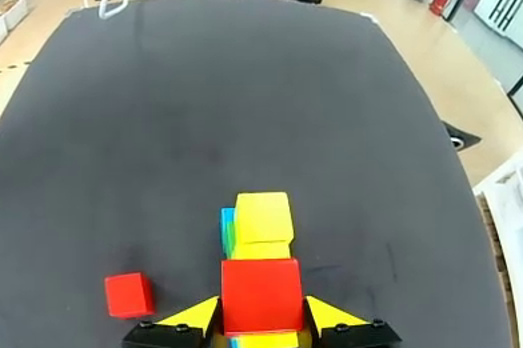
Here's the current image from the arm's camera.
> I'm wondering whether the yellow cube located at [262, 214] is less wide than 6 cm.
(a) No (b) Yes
b
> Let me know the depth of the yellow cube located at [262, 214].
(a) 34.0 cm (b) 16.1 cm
b
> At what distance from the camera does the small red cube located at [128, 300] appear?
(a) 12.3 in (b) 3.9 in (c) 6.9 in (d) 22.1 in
c
